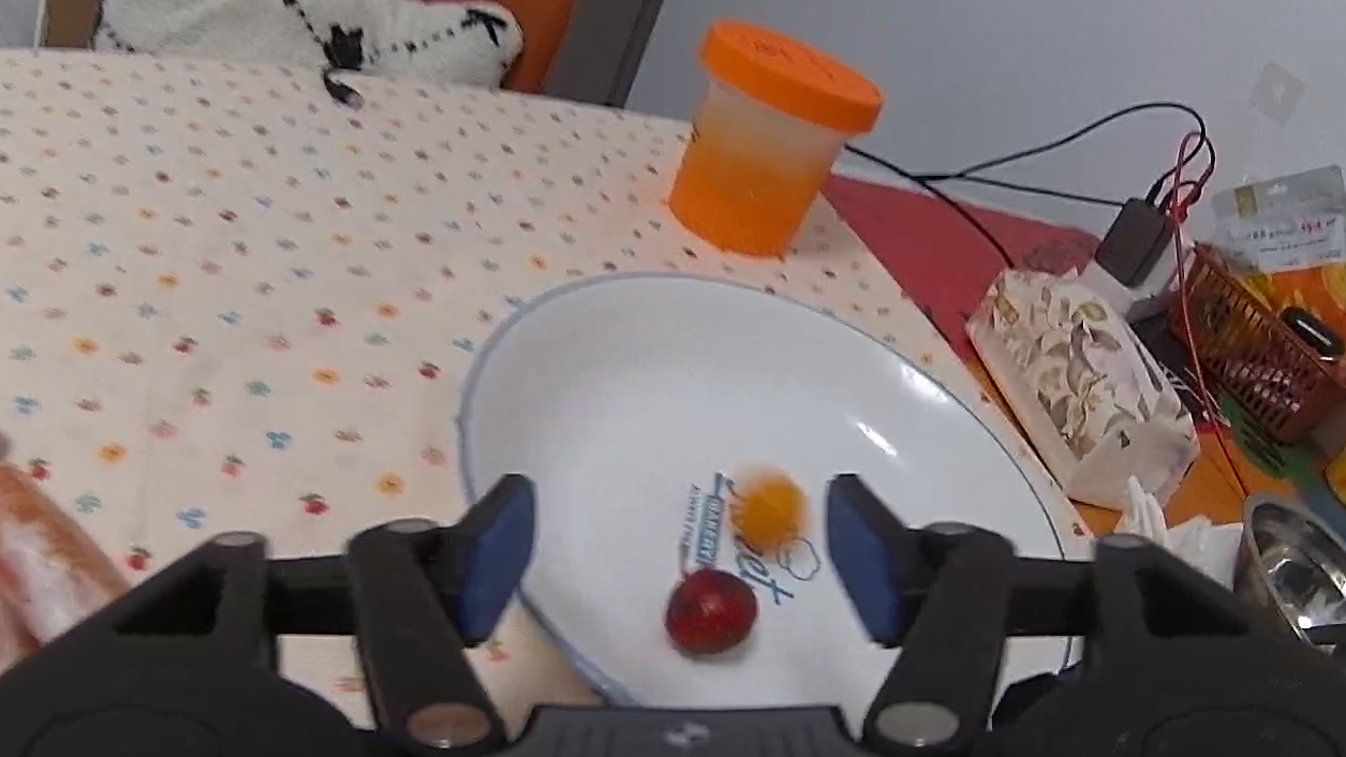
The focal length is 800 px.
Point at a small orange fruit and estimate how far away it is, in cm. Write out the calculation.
Position in the image: (770, 499)
Opposite edges: (730, 514), (804, 514)
Span in the image = 804 - 730 = 74 px
Actual span ≈ 2.4 cm
Distance from the camera = focal length · actual span / span in the image = 800 · 2.4 / 74 = 25.9 cm
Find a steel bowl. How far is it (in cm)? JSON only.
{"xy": [1320, 590], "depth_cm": 31.1}
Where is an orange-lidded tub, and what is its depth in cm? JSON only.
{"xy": [768, 150], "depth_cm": 40.4}
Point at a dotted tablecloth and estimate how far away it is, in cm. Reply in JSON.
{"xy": [157, 252], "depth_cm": 26.1}
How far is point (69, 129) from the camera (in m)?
0.299
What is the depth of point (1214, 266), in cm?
59.1
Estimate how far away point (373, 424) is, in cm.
24.2
